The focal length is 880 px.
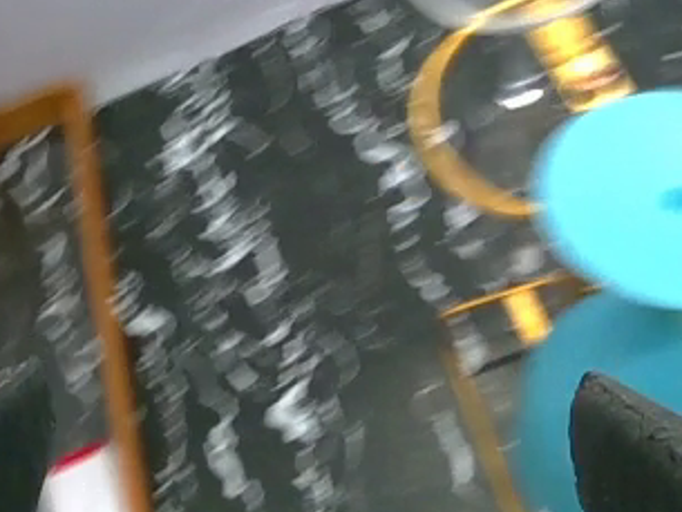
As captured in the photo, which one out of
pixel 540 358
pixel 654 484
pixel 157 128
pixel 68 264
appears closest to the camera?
pixel 654 484

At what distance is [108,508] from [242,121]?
327 millimetres

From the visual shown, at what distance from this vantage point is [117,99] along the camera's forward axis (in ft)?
2.520

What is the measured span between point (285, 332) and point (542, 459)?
0.313 meters

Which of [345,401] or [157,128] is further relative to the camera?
[157,128]

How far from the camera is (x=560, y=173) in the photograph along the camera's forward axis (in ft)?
0.794

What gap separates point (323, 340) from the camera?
1.992ft

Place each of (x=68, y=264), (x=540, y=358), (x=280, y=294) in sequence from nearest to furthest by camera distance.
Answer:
1. (x=540, y=358)
2. (x=280, y=294)
3. (x=68, y=264)

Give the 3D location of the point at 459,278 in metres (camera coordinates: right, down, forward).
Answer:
(0.082, 0.016, 0.610)

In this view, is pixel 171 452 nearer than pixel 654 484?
No

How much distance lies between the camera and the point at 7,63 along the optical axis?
73.4 cm

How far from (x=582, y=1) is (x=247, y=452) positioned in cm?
39.8

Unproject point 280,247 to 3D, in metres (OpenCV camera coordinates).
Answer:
(-0.045, -0.006, 0.654)

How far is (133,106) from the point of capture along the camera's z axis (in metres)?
0.759

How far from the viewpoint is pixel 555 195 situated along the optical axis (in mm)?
238

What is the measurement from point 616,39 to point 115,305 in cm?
43.5

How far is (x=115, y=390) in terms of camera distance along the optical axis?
1.935ft

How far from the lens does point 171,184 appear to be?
705 millimetres

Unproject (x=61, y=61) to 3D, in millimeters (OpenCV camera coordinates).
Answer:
(-241, -167, 751)

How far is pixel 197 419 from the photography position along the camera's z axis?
59.7 cm

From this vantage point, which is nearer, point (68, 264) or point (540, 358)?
point (540, 358)

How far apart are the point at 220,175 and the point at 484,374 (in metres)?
0.269

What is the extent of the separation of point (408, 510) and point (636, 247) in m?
0.351
